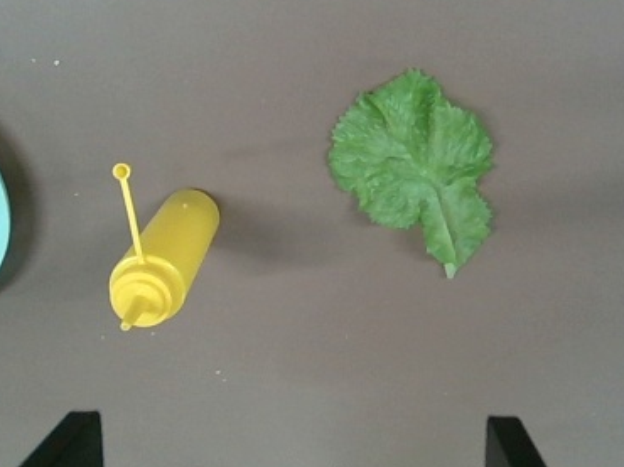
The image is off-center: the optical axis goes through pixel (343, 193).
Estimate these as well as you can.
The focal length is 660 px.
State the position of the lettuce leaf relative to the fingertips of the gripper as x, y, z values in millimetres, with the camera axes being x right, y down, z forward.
64, -89, 340
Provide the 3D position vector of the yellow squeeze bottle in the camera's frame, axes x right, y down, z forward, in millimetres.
-114, 50, 395
